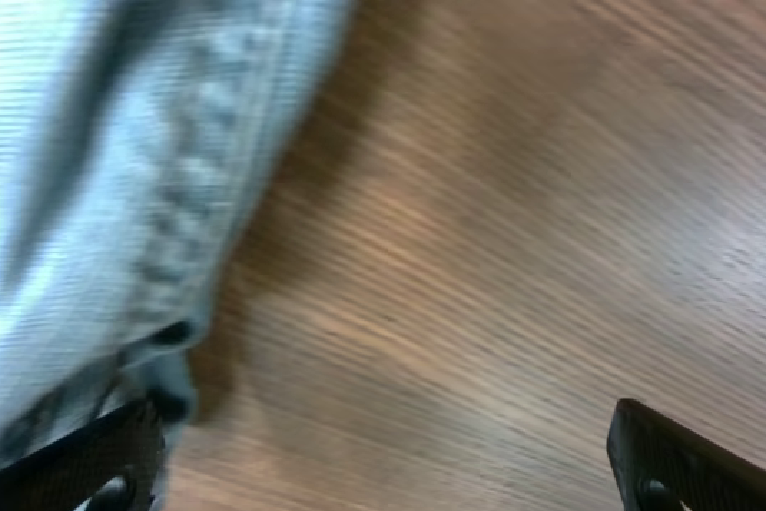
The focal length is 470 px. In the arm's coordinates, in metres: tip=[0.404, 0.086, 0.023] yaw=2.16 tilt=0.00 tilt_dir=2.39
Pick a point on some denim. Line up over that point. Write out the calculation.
Denim: at (119, 106)
Where the gripper would land: (385, 325)
Gap right in the image ≈ -0.052 m
Gap up in the image ≈ 0.060 m
Image right, in the arm's axes = (cos(yaw), sin(yaw)) = (cos(2.16), sin(2.16)) = (-0.556, 0.831)
Image up, in the arm's axes = (-sin(yaw), cos(yaw)) = (-0.831, -0.556)
Move = gap right × image right + gap up × image up = -0.052 × (-0.556, 0.831) + 0.060 × (-0.831, -0.556) = (-0.021, -0.077) m
Target = tip + move = (0.404, 0.086) + (-0.021, -0.077) = (0.383, 0.009) m
Distance to move = √((-0.021)² + (-0.077)²) = 0.080 m
Lined up before moving (within 0.02 m)? 0.080 ≥ 0.02, so no
